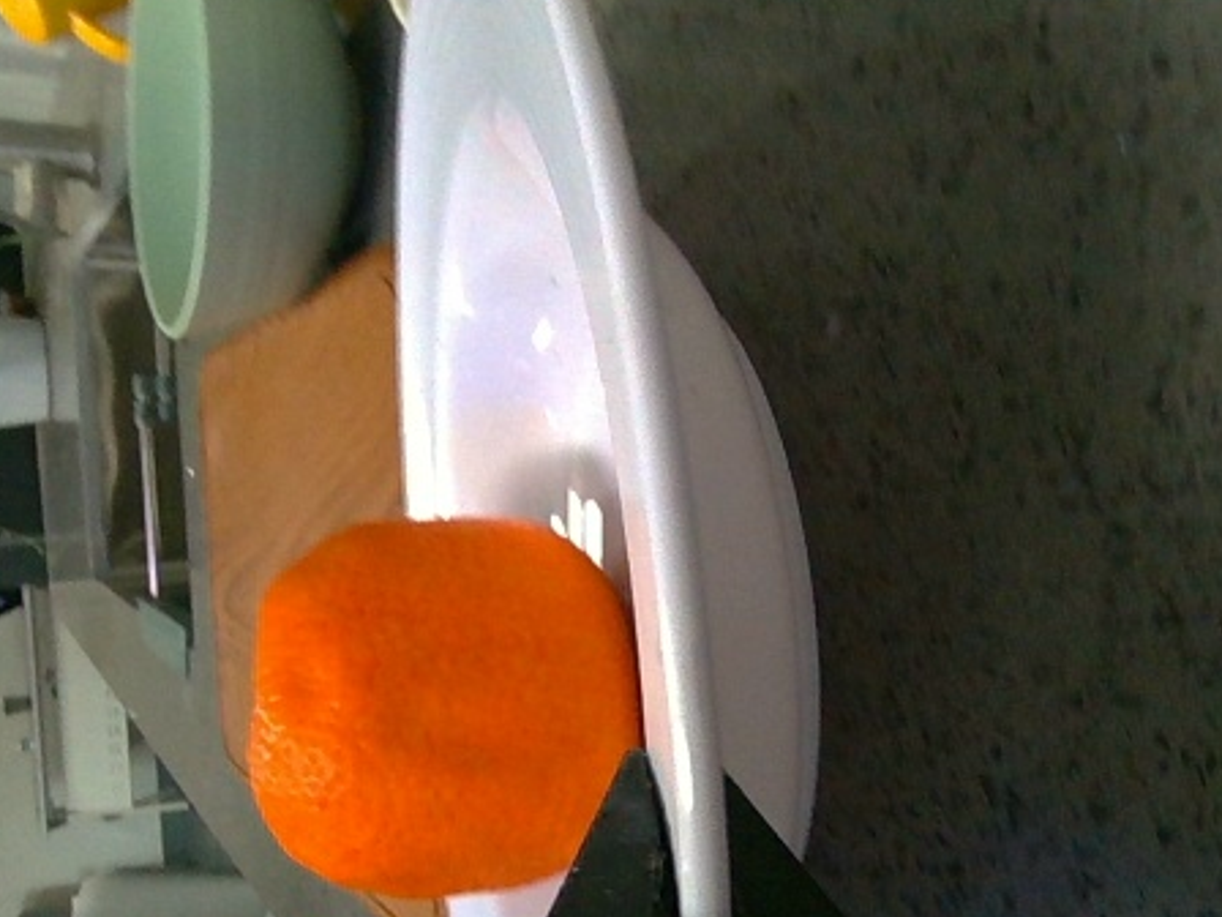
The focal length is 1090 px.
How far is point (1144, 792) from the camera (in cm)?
13.1
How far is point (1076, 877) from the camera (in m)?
0.140
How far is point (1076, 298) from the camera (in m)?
0.135
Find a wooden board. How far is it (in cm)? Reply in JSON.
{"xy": [295, 402], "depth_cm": 37.9}
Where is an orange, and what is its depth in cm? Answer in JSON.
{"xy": [448, 675], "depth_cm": 16.8}
